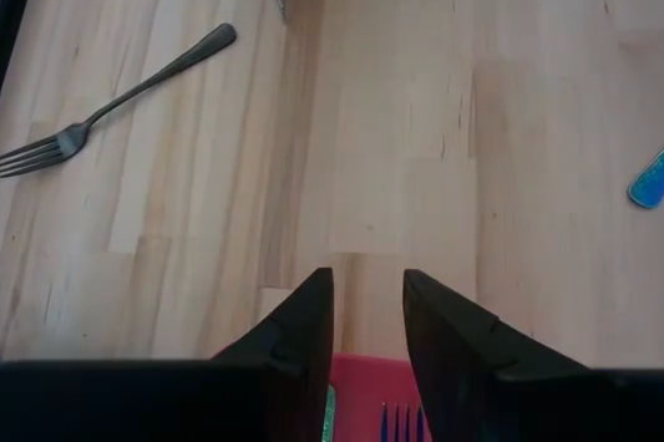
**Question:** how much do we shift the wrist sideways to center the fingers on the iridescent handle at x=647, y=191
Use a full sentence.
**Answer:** Lining my fingers up with the iridescent handle at x=647, y=191 takes a sideways move of 173 millimeters right.

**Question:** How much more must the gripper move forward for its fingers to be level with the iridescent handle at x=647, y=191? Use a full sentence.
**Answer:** For the fingertips to be even with the iridescent handle at x=647, y=191, the arm must advance 136 millimeters.

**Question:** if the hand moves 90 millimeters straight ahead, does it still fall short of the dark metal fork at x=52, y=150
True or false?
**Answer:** true

